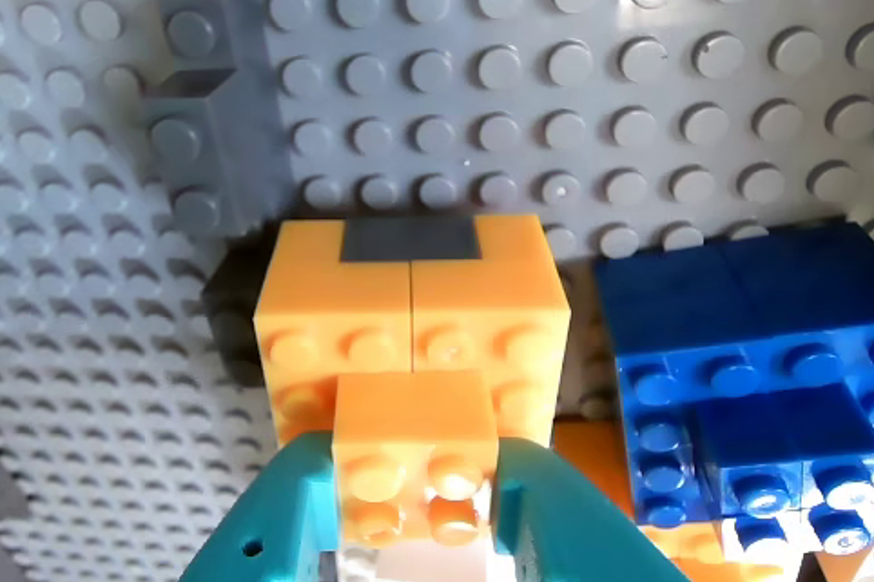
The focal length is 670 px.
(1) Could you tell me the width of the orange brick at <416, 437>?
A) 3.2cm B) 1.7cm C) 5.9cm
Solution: B
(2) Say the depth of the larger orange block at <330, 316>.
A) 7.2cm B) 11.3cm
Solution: A
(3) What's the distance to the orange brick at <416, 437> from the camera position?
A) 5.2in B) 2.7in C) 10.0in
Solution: B
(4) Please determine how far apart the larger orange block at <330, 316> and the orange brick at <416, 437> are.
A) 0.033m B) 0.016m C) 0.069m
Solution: B
